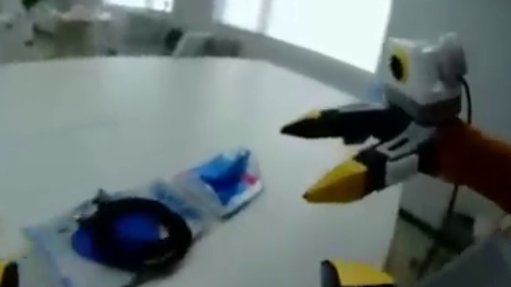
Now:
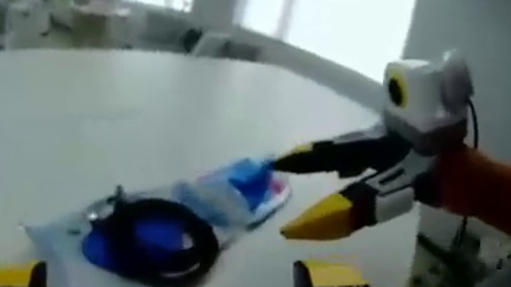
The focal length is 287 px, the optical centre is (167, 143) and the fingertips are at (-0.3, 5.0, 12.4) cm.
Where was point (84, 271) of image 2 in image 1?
[73, 262]
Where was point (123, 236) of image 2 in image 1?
[105, 231]
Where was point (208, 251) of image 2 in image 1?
[182, 241]
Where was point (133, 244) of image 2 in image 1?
[114, 238]
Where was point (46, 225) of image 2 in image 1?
[38, 226]
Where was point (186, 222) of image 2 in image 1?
[162, 217]
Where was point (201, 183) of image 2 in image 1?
[176, 181]
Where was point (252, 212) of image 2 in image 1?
[224, 205]
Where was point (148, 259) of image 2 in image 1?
[128, 249]
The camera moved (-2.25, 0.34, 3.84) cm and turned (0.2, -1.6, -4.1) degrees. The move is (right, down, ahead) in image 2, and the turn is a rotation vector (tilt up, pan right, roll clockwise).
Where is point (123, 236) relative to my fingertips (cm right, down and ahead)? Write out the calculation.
Same point in image 1: (105, 231)
Lens distortion: too large to triangulate
Estimated depth ≈ 25.5 cm
Right of the camera ≈ -4.1 cm
Down from the camera ≈ 8.6 cm
Offset = (right, down, depth) - fingertips = (-4.1, 8.6, 25.5) - (-0.3, 5.0, 12.4) = (-3.8, 3.6, 13.1) cm
Between the fingers? no
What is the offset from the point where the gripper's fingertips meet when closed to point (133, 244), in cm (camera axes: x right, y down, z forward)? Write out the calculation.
Same point in image 1: (114, 238)
Lens distortion: too large to triangulate
Estimated depth ≈ 25.0 cm
Right of the camera ≈ -3.1 cm
Down from the camera ≈ 9.3 cm
Offset = (right, down, depth) - fingertips = (-3.1, 9.3, 25.0) - (-0.3, 5.0, 12.4) = (-2.8, 4.3, 12.6) cm
Between the fingers? no
